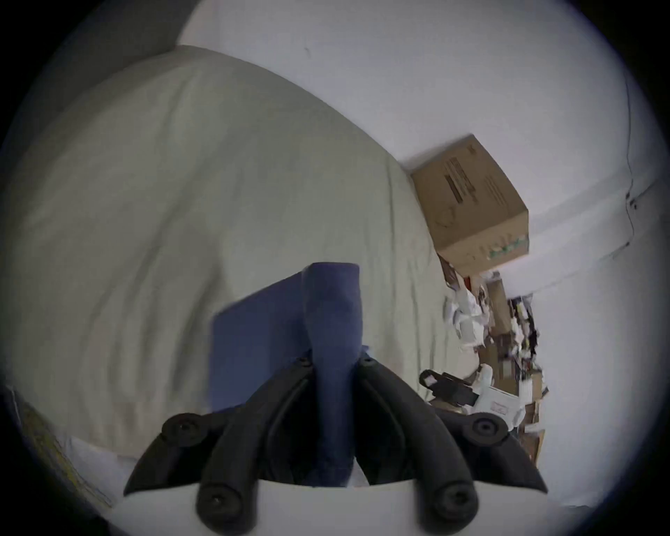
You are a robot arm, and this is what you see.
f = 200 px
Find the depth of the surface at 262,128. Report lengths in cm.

About 37.8 cm.

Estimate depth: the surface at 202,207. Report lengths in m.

About 0.238 m.

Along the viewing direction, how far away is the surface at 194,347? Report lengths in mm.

About 179 mm.

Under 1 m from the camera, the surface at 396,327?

Yes.

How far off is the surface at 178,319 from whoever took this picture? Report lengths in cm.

About 17.8 cm.

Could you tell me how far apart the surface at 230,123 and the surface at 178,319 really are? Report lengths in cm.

About 40.6 cm.

